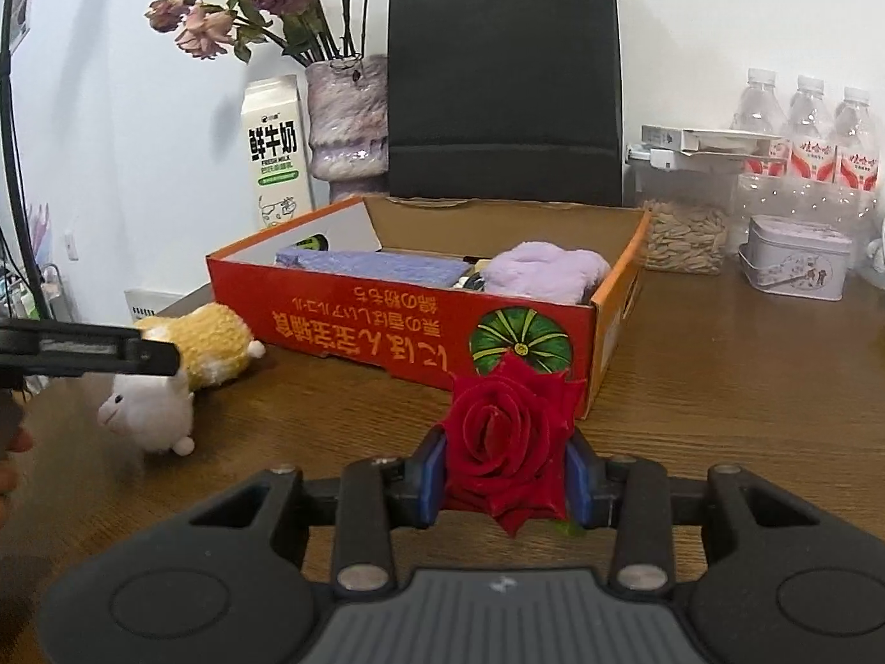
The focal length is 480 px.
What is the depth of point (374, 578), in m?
0.056
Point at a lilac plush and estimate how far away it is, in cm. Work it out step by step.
Location: (533, 270)
Edge pixels: (488, 263), (602, 280)
Size in pixels = √((602 − 488)² + (280 − 263)²) = 115 px
True size ≈ 6.2 cm
Distance from the camera = focal length × true size ÷ size in pixels = 480 × 6.2 ÷ 115 = 25.9 cm
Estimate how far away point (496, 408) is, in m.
0.132
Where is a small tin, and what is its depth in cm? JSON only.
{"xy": [789, 255], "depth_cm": 39.2}
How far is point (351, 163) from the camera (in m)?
0.502
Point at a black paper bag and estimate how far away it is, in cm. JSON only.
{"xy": [505, 62], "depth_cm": 42.1}
